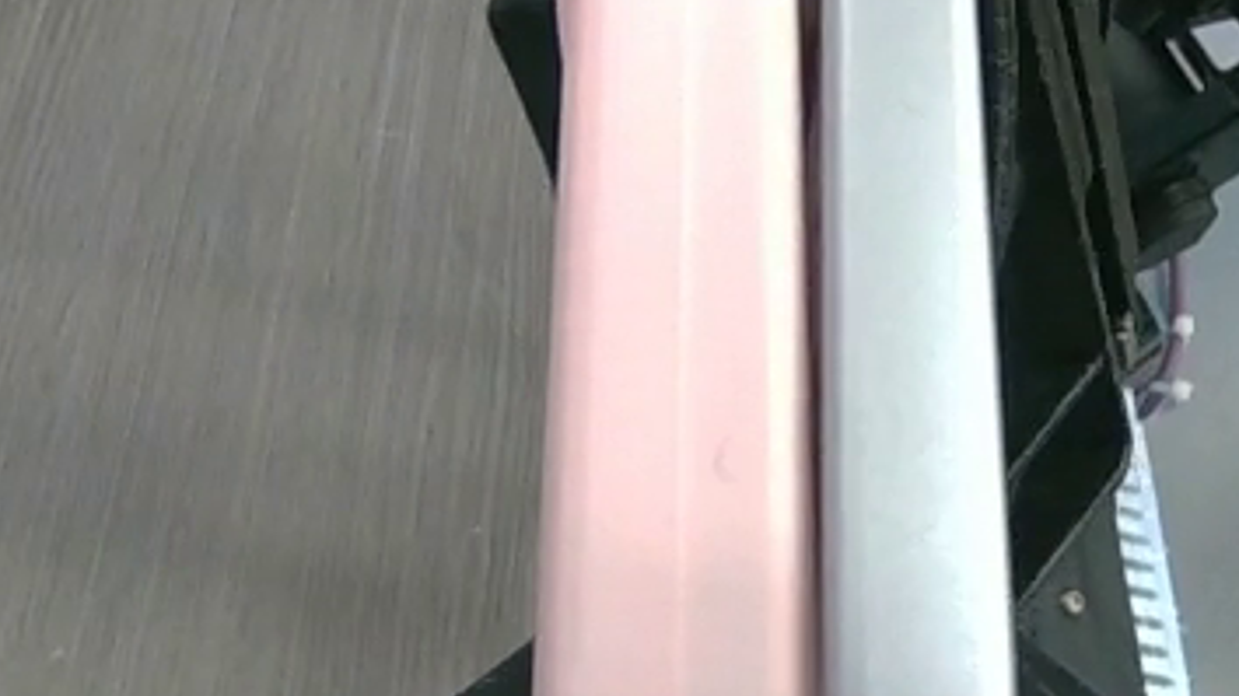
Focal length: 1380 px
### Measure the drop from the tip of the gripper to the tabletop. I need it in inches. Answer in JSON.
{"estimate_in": 9.6}

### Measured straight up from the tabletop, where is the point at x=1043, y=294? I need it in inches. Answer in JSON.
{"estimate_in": 9.2}

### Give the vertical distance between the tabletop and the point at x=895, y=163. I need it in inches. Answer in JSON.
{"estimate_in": 12.7}

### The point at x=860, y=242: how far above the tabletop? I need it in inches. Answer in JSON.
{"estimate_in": 12.6}

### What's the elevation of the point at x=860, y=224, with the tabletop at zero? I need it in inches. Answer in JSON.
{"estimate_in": 12.6}

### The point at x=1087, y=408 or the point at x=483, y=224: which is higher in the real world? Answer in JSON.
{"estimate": "point at x=1087, y=408"}

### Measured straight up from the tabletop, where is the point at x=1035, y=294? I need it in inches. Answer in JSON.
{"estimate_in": 9.2}

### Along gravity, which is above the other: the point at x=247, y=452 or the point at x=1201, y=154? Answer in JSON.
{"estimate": "point at x=1201, y=154"}

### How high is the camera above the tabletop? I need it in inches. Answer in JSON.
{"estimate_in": 14.4}

